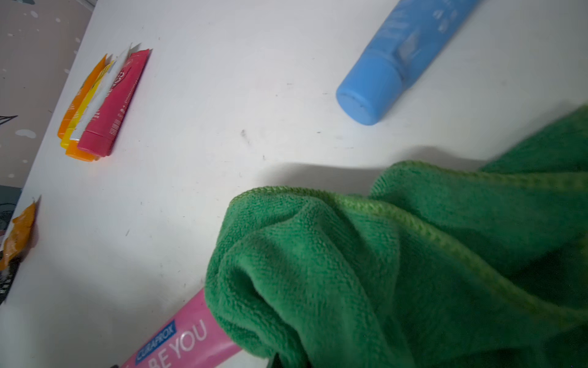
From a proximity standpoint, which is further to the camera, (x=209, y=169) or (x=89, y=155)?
(x=89, y=155)

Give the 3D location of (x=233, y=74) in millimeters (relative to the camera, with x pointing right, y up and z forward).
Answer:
(-57, 93, 191)

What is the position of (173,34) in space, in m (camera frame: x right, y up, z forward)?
(-0.159, 0.179, 0.267)

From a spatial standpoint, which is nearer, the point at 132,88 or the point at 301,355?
the point at 301,355

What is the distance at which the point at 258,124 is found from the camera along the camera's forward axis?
16.2 cm

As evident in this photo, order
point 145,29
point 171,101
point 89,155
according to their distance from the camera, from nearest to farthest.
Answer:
1. point 171,101
2. point 89,155
3. point 145,29

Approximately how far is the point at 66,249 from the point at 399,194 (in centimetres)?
39.3

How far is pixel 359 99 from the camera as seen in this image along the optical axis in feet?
0.336

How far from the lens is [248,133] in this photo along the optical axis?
165mm

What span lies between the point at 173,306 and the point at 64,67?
26.32 inches

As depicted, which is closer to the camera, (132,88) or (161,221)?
(161,221)

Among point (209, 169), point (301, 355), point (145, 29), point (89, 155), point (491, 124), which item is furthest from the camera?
point (145, 29)

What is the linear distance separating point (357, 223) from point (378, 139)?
0.185ft

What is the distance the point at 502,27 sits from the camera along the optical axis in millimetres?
102

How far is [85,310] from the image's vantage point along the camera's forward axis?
0.215m

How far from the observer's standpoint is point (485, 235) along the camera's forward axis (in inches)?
2.87

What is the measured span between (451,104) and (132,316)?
0.908ft

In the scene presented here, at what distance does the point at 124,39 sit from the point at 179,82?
0.226 m

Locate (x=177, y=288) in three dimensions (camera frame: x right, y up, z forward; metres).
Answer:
(-0.093, -0.078, 0.163)

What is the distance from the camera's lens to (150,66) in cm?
27.7

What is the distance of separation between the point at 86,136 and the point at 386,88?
336 millimetres

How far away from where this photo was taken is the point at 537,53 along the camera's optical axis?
94mm

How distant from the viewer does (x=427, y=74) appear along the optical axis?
113mm
